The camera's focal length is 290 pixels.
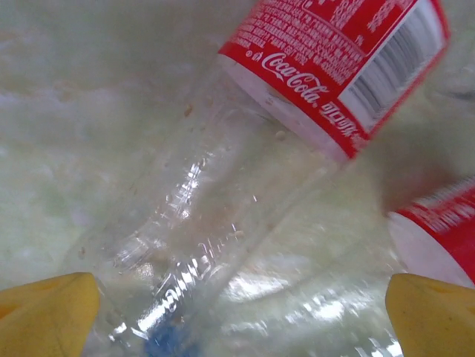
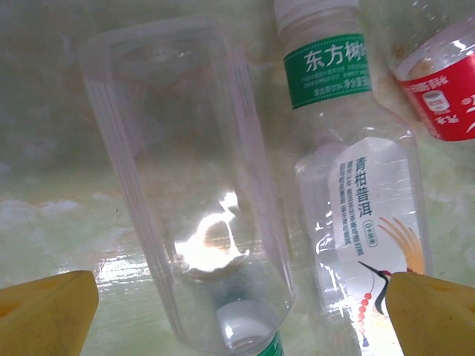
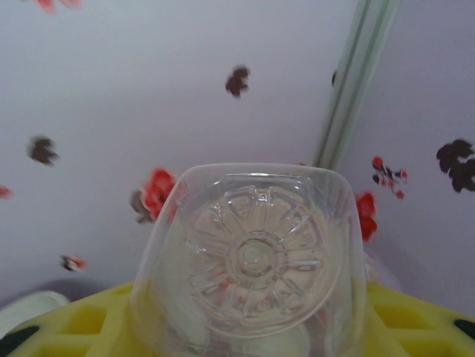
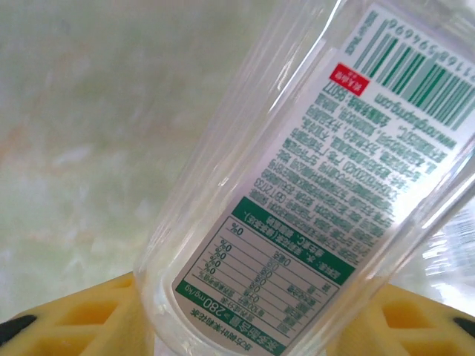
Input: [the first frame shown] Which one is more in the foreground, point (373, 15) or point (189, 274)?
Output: point (373, 15)
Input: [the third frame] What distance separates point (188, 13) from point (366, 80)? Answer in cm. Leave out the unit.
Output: 25.3
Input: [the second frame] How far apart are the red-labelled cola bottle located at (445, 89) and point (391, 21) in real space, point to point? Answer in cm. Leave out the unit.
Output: 6.3
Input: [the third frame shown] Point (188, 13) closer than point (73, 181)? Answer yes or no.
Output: yes
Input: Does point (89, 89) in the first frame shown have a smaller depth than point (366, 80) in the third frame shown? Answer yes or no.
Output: yes
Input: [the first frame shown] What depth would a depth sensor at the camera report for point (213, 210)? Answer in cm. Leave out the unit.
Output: 15.0
